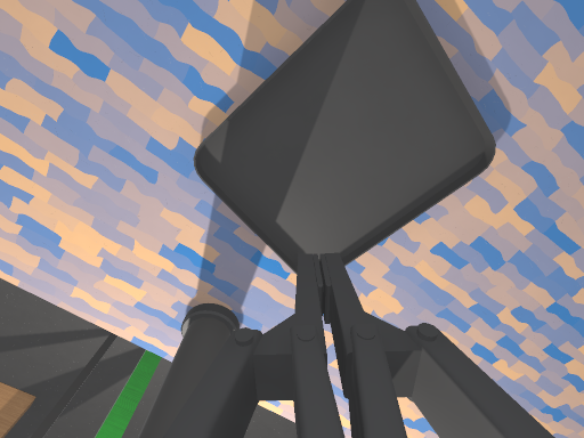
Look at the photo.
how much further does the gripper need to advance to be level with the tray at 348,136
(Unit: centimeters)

26.6

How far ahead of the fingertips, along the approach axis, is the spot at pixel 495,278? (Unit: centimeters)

26.2

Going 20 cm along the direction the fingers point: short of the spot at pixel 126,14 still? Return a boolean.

True

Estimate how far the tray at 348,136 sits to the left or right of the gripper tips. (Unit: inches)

2.4 to the right

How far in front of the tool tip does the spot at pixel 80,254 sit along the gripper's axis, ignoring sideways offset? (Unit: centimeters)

27.5

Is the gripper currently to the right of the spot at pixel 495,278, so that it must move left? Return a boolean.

False

